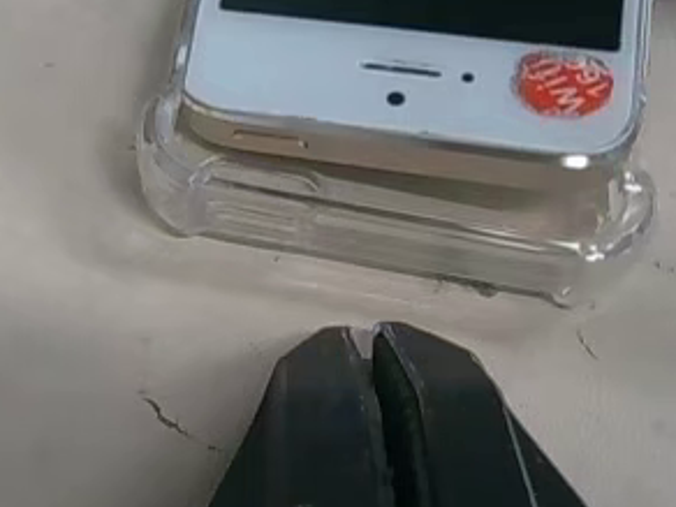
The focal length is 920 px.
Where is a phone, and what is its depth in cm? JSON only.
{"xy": [422, 1], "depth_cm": 11.4}
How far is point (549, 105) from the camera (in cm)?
10.5
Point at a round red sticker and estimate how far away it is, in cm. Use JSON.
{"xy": [566, 86], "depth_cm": 10.6}
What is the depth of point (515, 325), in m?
0.106
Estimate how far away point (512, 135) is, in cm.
10.3
